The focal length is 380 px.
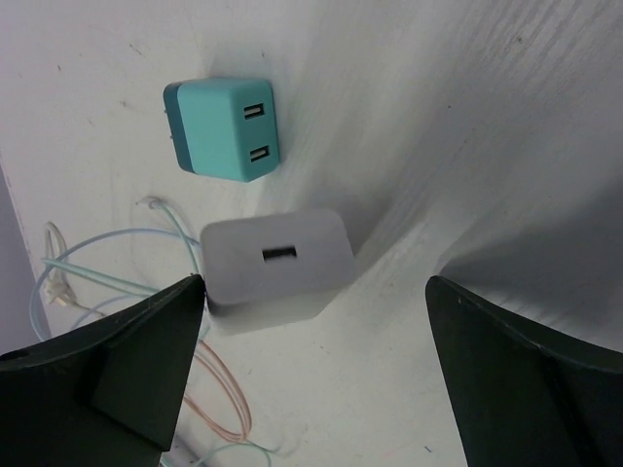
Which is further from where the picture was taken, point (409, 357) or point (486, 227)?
point (409, 357)

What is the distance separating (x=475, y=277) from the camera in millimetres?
144

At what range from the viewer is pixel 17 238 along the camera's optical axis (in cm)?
60.0

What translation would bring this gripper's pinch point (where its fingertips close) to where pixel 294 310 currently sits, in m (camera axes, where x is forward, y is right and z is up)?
(0.007, -0.009, -0.011)

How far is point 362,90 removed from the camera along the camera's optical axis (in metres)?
0.139

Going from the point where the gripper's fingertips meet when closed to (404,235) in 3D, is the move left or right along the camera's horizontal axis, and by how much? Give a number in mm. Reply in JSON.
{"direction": "right", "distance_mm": 36}

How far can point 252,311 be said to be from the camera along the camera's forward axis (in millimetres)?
139

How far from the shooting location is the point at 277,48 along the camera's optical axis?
154mm

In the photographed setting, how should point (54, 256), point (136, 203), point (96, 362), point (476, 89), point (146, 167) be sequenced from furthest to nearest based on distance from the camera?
point (54, 256)
point (136, 203)
point (146, 167)
point (476, 89)
point (96, 362)

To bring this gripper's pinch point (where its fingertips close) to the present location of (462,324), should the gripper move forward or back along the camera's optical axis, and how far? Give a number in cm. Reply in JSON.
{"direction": "back", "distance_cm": 3.6}

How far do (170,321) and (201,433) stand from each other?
38.8cm

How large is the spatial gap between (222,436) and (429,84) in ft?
1.295

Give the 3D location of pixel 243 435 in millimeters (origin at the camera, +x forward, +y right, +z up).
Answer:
(357, -71, -184)

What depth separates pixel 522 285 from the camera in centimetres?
13.4

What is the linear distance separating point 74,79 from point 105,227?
13.2 centimetres

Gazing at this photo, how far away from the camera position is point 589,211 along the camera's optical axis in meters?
0.112

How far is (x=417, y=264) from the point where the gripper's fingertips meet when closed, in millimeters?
43

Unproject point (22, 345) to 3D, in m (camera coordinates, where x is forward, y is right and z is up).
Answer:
(0.791, -0.620, -0.222)

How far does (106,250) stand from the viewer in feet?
1.221

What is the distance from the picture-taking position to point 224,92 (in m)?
0.148

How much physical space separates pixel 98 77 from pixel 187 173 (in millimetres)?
93

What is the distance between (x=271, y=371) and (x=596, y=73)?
245 millimetres

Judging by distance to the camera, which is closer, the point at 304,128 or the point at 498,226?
the point at 498,226

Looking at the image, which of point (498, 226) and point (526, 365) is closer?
point (526, 365)

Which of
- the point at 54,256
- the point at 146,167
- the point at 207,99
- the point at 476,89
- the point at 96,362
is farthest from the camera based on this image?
the point at 54,256

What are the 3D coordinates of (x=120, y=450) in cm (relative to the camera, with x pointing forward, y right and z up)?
(8.7, -4.6, -4.9)

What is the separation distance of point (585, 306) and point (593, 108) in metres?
0.063
